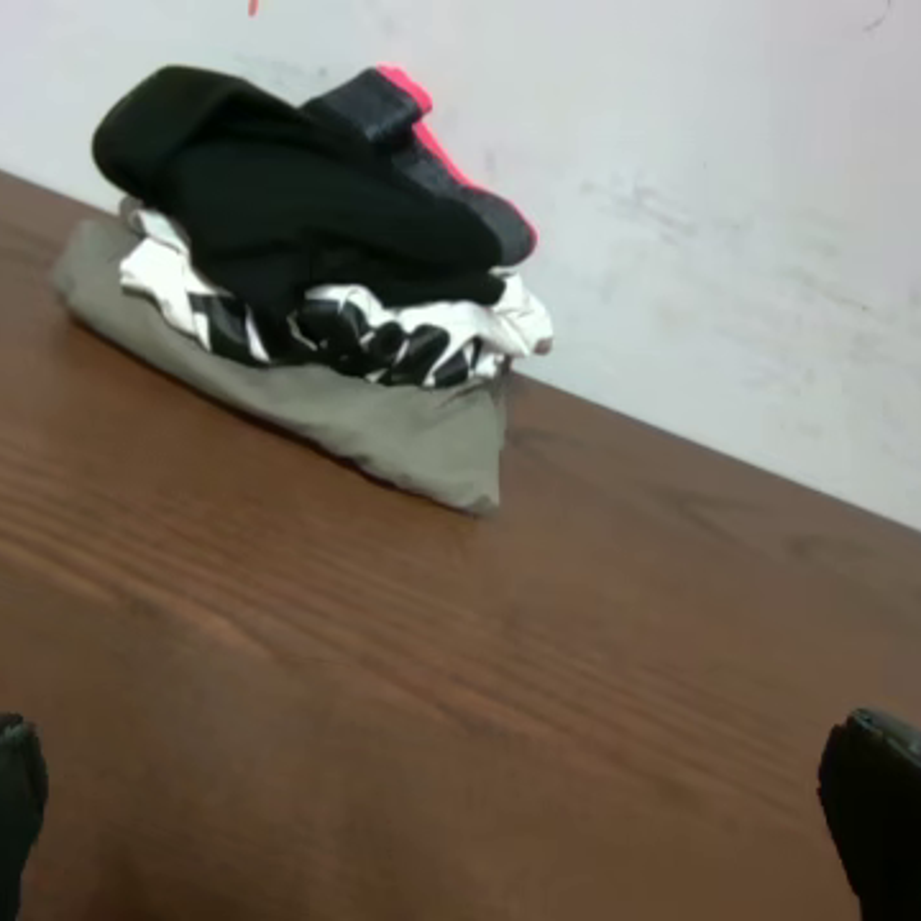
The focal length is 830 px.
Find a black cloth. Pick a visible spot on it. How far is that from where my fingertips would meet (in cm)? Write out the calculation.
Where the fingertips would meet: pixel (430, 756), depth ≈ 9.5 cm
Black cloth: pixel (298, 213), depth ≈ 41.9 cm
Ahead = object depth − fingertip depth = 41.9 − 9.5 = 32.4 cm
Right of the fingertips ≈ -7.0 cm
Down from the fingertips ≈ -15.9 cm
Distance = √(ahead² + right² + down²) = √(32.4² + (-7.0)² + (-15.9)²) = 36.8 cm
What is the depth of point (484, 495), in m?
0.442
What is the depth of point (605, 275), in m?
0.587
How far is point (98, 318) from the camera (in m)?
0.441
